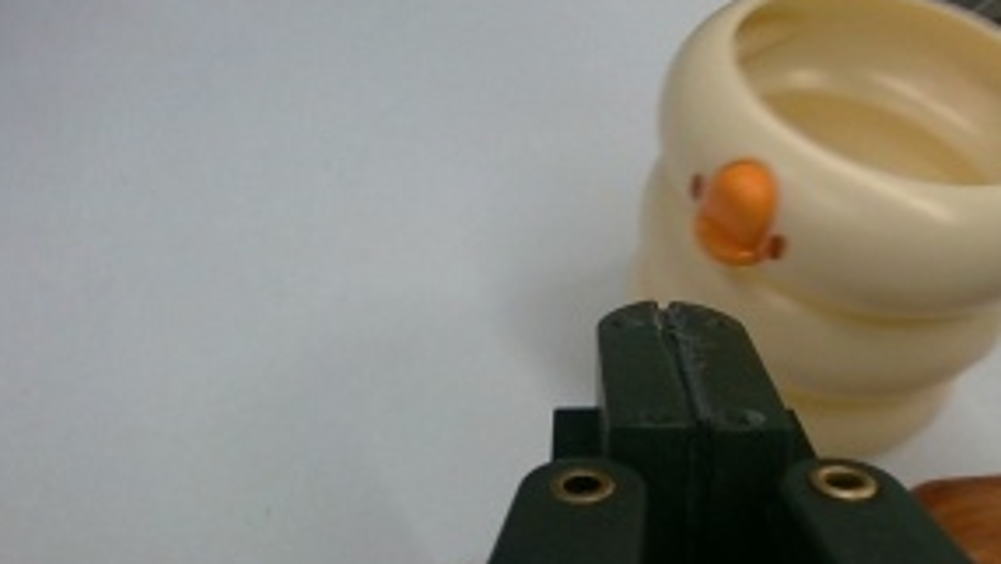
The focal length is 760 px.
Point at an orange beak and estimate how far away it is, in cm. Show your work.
Location: (740, 194)
Opposite edges: (730, 166), (741, 264)
Size in the image = √((741 − 730)² + (264 − 166)²) = 99 px
Actual size ≈ 2.0 cm
Depth = focal length × actual size / size in the image = 760 × 2.0 / 99 = 15.4 cm
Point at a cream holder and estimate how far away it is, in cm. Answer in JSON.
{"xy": [873, 194], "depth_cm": 14.6}
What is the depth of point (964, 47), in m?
0.189
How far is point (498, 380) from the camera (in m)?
0.229
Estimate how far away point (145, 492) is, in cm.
19.6
